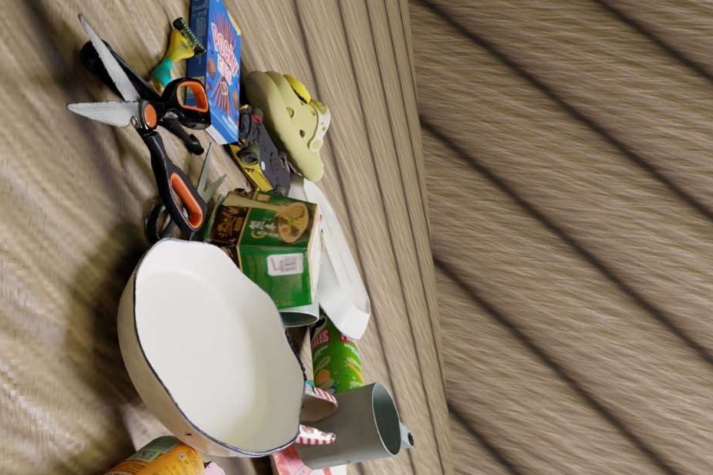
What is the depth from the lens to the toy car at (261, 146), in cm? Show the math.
Opposite edges: (239, 109), (287, 195)
True size across the line of sight ~ 12.2 cm
Size in the image = sqrt((287 - 239)**2 + (195 - 109)**2) = 98 px
Focal length ~ 700 px
Depth = focal length * true size / size in the image = 700 * 12.2 / 98 = 87.1 cm
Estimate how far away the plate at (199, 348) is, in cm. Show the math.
Opposite edges: (208, 243), (208, 454)
True size across the line of sight ~ 18.2 cm
Size in the image = 454 - 243 = 211 px
Depth = focal length * true size / size in the image = 700 * 18.2 / 211 = 60.4 cm
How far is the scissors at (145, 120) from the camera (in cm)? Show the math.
Opposite edges: (79, 15), (197, 231)
True size across the line of sight ~ 20.9 cm
Size in the image = sqrt((197 - 79)**2 + (231 - 15)**2) = 246 px
Depth = focal length * true size / size in the image = 700 * 20.9 / 246 = 59.5 cm
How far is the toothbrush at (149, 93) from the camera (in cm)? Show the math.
Opposite edges: (78, 54), (203, 149)
True size across the line of sight ~ 14.5 cm
Size in the image = sqrt((203 - 78)**2 + (149 - 54)**2) = 157 px
Depth = focal length * true size / size in the image = 700 * 14.5 / 157 = 64.6 cm
